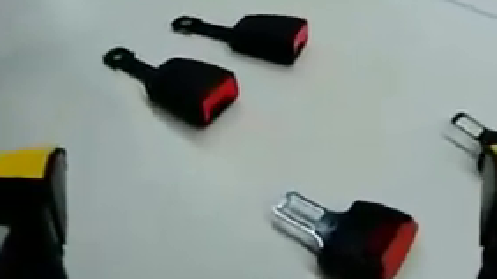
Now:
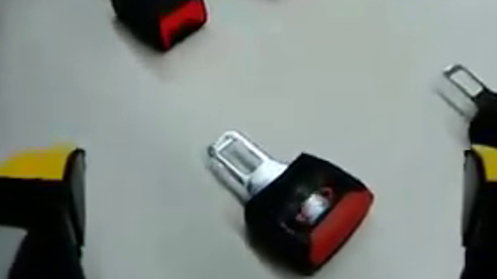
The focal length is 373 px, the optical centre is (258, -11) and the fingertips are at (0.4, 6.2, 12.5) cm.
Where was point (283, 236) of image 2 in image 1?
[355, 265]
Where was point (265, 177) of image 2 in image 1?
[329, 224]
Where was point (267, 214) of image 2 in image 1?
[338, 252]
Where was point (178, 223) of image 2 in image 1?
[256, 273]
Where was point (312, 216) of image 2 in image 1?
[379, 245]
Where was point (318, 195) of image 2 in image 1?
[378, 229]
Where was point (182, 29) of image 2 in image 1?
[219, 105]
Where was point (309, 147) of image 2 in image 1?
[359, 195]
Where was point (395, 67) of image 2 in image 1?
[407, 121]
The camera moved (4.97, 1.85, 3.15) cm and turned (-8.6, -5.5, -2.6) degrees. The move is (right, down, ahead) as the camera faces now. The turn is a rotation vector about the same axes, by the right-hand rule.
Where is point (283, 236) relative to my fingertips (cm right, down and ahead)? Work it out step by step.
In image 1: (355, 265)
Lens distortion: too large to triangulate
Depth by eye ~ 13.3 cm
Right of the camera ~ 1.1 cm
Down from the camera ~ 10.4 cm
From the fingertips = (right, down, depth) - fingertips = (1.1, 10.4, 13.3) - (0.4, 6.2, 12.5) = (0.7, 4.2, 0.8) cm
Would the fingertips close on that exact spot? no
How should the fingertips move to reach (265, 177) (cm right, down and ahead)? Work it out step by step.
In image 1: (329, 224)
Lens distortion: too large to triangulate
Depth by eye ~ 17.0 cm
Right of the camera ~ 0.3 cm
Down from the camera ~ 9.4 cm
From the fingertips = (right, down, depth) - fingertips = (0.3, 9.4, 17.0) - (0.4, 6.2, 12.5) = (-0.1, 3.2, 4.5) cm
Would the fingertips close on that exact spot? no
